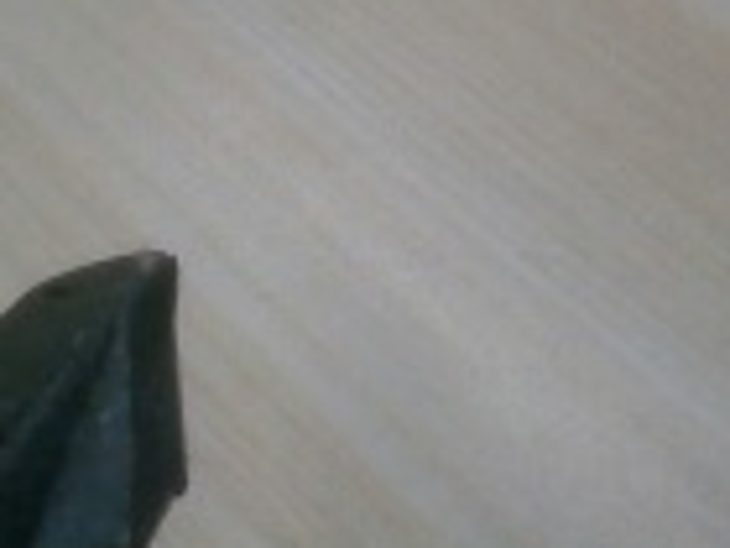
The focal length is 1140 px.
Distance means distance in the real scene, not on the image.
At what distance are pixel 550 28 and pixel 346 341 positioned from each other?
0.06 m

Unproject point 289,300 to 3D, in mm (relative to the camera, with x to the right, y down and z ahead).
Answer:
(-9, 3, 150)

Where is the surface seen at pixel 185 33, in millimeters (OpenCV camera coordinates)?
(-27, -36, 173)

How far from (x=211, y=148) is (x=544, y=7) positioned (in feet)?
0.18

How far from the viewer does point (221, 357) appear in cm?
14.7

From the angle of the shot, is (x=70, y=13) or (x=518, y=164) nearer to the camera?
(x=518, y=164)

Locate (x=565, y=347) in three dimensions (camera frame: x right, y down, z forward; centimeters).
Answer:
(2.6, 0.9, 14.2)

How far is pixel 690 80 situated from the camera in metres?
0.16

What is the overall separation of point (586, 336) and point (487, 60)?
0.05 metres

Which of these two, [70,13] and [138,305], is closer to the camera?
[138,305]

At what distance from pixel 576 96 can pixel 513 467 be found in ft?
0.18

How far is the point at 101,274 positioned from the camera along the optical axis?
92mm

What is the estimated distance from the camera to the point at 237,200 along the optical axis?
158 mm

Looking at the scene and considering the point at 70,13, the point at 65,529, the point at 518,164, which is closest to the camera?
the point at 65,529

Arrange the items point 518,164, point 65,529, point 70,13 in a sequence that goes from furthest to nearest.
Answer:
point 70,13 > point 518,164 > point 65,529

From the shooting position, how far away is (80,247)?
0.515 feet

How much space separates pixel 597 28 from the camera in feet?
0.54

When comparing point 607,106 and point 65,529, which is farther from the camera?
point 607,106

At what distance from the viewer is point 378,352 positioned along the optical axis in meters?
0.14

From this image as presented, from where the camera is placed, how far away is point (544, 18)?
0.17 meters

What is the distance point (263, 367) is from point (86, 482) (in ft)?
0.22

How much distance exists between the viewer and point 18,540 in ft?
0.23

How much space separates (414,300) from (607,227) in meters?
0.03
